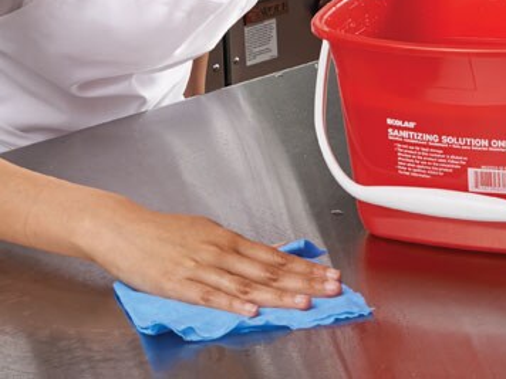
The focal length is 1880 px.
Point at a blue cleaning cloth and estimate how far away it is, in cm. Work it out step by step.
Pixel: (230, 322)
Edge pixels: (131, 317), (364, 300)
Size in pixels = √((364 − 131)² + (317 − 300)²) = 234 px
Actual size ≈ 16.5 cm
Depth = focal length × actual size / size in pixels = 1880 × 16.5 / 234 = 132.6 cm
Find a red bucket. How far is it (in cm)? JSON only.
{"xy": [489, 102], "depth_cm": 132.8}
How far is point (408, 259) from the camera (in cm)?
139.9
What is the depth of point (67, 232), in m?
1.384
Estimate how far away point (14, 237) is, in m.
1.415
